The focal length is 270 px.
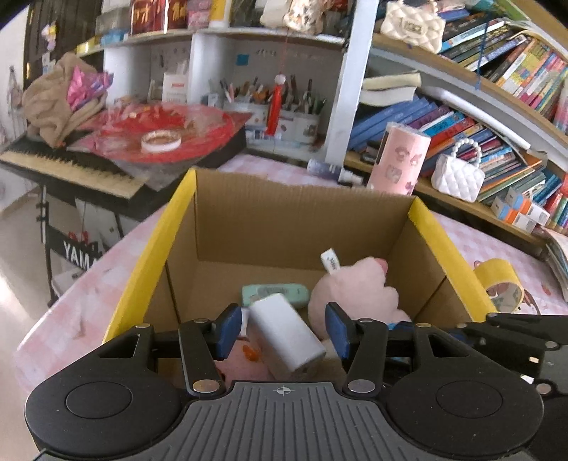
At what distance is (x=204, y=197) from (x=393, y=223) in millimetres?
201

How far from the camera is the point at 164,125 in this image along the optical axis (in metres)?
0.500

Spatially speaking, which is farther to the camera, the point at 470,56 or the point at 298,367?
the point at 470,56

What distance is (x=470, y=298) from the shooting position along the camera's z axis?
0.550 ft

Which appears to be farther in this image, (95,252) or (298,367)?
(95,252)

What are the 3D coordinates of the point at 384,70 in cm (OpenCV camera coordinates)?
(25.6, -44.8, 53.8)

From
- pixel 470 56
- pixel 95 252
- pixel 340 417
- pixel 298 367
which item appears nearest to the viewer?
pixel 340 417

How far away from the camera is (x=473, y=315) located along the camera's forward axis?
0.529 ft

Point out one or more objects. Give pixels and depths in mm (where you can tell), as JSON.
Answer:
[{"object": "keyboard", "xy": [71, 166], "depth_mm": 432}, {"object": "pink plush toy", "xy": [355, 290], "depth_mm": 208}, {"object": "yellow tape roll", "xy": [500, 283]}, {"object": "mint-green case", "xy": [293, 293], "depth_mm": 259}, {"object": "white quilted purse", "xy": [458, 173], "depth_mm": 481}, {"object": "cardboard box", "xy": [284, 227], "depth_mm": 274}]

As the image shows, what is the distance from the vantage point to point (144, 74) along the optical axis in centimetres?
77.1

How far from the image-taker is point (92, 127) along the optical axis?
1.672ft

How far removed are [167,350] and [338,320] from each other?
0.240ft

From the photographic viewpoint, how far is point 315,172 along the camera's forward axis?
0.535m

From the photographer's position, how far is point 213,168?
0.496 meters

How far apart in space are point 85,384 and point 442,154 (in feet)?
2.140

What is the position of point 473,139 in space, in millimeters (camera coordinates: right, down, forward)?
(450, -252, 479)

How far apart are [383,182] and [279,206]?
0.840 ft

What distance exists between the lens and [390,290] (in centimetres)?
21.9
